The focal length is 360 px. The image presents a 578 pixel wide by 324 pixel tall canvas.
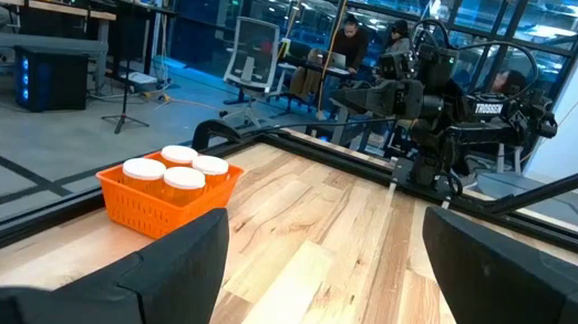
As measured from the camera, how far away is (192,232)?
8.7cm

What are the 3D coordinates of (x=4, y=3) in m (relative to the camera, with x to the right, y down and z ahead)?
(-2.041, -1.139, 2.600)

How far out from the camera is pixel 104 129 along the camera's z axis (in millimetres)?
2839

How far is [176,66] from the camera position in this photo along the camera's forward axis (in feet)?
15.620

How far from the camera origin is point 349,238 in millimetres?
507

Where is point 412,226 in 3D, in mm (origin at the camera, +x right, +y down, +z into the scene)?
(206, 107, 591)

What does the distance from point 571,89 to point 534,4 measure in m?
0.889

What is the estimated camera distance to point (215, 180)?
0.459 metres

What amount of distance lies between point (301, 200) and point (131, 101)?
11.815 ft

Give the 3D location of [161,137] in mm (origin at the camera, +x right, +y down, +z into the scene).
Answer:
(-1052, -201, 2975)

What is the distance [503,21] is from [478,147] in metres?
3.501

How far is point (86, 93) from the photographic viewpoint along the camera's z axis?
319.1 cm

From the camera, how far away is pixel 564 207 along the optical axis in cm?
308.0

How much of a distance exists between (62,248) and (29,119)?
9.495 feet

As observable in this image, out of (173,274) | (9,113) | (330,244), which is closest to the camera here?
(173,274)

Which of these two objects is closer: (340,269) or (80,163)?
(340,269)

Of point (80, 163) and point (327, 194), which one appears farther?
point (80, 163)

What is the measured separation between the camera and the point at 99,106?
10.849ft

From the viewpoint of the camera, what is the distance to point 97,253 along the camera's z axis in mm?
357

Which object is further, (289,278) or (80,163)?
(80,163)

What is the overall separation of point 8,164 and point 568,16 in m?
4.633

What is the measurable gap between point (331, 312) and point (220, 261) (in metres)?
0.294

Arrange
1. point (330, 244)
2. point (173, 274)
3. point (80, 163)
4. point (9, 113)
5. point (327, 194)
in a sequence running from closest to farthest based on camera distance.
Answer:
point (173, 274) → point (330, 244) → point (327, 194) → point (80, 163) → point (9, 113)
